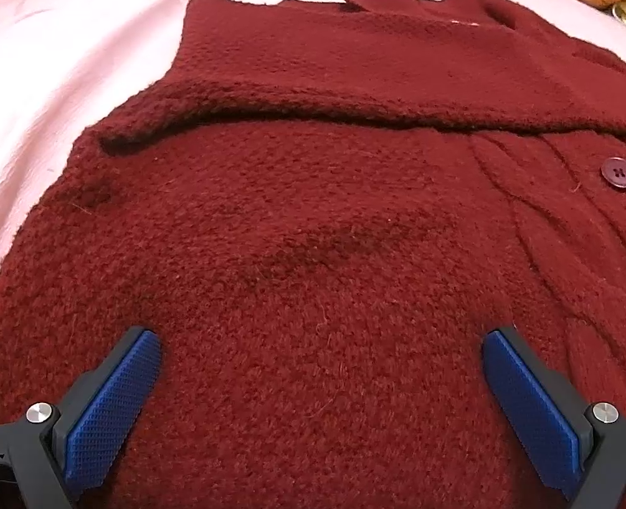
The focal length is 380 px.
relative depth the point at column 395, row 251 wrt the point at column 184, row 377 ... 2.5cm
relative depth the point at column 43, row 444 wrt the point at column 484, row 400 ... -3.3cm
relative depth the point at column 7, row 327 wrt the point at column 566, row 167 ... -6.9cm
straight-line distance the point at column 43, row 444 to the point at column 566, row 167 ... 21.7cm
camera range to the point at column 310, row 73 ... 18.9cm
